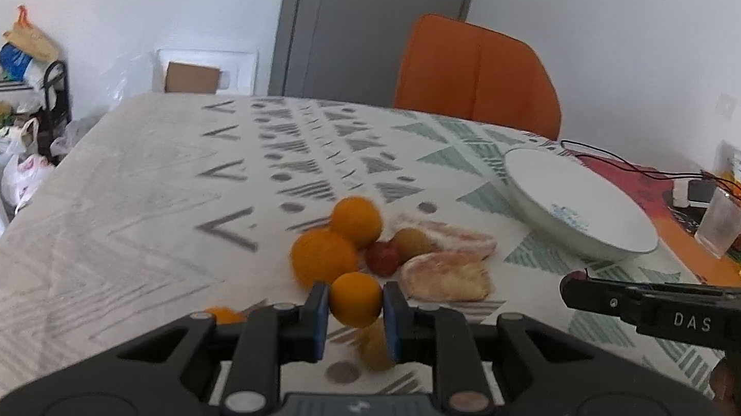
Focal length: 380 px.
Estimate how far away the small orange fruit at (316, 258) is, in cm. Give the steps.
Actual size: about 3.9 cm
Opposite edges: (292, 268), (352, 244)
Size in the image = sqrt((352 - 292)^2 + (268 - 244)^2) = 65 px
Depth = focal length * actual size / size in the image = 380 * 3.9 / 65 = 22.8 cm
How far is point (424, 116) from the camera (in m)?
0.571
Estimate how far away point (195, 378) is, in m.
0.072
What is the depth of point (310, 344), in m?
0.096
